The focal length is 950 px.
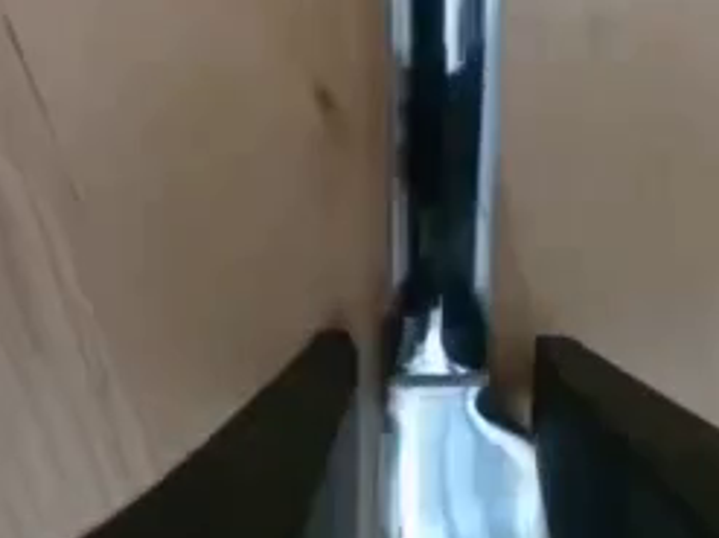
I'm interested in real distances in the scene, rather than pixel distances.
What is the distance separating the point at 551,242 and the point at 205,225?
3.7cm

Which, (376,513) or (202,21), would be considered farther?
(376,513)

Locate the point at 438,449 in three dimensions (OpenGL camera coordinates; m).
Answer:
(0.009, -0.020, -0.105)

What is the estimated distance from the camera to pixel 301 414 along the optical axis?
0.280 feet

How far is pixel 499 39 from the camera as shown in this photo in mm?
92

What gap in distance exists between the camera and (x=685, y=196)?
103 millimetres

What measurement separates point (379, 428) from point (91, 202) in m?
0.040

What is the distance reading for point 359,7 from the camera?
0.289 ft

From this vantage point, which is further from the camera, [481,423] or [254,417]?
[481,423]

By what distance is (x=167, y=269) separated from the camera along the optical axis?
98mm

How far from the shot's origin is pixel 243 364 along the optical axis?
0.337 ft

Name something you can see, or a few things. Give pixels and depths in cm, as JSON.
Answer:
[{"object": "knife", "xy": [438, 39], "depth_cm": 9.0}]

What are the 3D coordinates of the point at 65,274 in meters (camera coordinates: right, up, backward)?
(-0.031, -0.001, -0.099)

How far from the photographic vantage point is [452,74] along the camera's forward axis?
91 mm

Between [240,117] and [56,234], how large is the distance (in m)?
0.023

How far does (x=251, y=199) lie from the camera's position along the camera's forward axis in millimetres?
95
